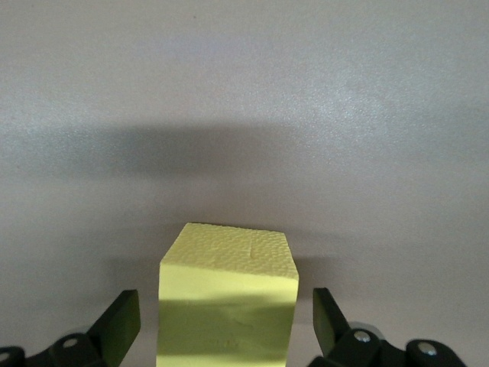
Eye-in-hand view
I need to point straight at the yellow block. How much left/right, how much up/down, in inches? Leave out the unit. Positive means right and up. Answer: (+0.2, +1.0)
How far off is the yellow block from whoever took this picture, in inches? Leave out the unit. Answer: 4.8
